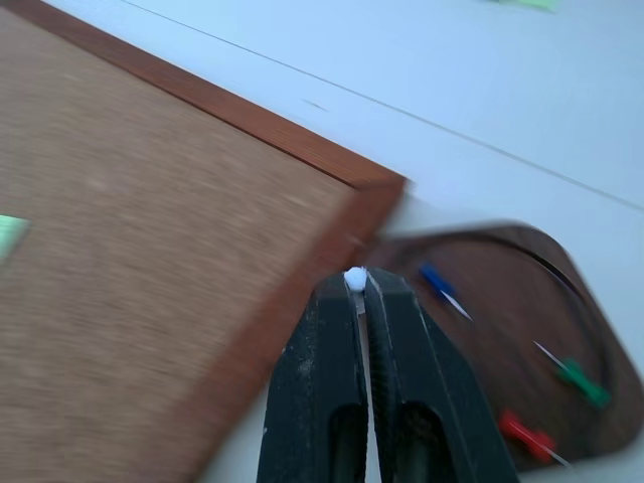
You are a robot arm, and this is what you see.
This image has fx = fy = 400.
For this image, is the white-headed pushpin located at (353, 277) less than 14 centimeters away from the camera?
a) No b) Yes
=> b
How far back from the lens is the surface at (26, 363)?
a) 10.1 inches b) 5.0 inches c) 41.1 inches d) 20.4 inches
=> b
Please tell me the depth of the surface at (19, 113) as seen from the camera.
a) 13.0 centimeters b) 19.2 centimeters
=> b
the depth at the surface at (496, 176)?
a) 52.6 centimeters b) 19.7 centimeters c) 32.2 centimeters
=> b
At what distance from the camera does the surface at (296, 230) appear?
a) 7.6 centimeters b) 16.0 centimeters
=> b
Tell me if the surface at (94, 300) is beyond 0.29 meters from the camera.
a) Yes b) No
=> b
